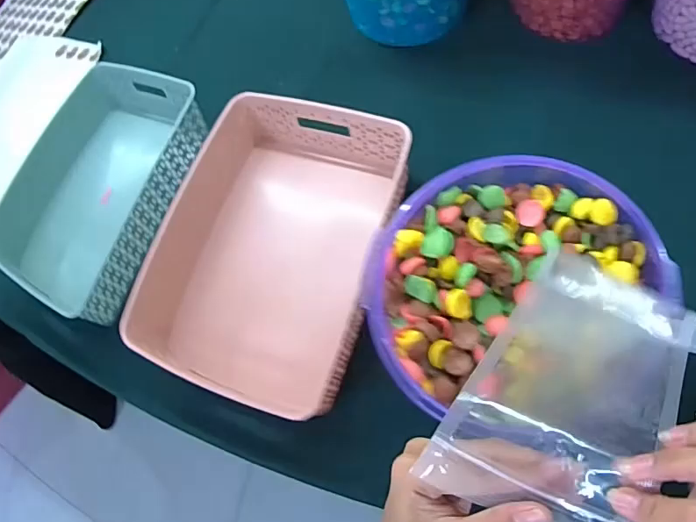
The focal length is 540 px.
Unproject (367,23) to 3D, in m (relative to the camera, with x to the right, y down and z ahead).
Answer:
(0.018, -0.312, 0.666)

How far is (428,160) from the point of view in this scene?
22.23 inches

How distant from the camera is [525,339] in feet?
1.218

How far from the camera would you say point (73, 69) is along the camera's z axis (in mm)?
845

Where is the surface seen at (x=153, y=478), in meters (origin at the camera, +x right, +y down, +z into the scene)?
(-0.555, 0.603, 1.331)

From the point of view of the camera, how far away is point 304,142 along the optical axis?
0.635m

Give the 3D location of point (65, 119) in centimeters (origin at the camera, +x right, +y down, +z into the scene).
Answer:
(-41.2, -17.2, 67.2)

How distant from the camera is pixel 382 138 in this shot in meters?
0.573

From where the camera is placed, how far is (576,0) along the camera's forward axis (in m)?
0.564

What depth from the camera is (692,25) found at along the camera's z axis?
1.737ft

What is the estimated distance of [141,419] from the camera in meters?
1.305

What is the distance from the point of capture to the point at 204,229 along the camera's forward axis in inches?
25.28
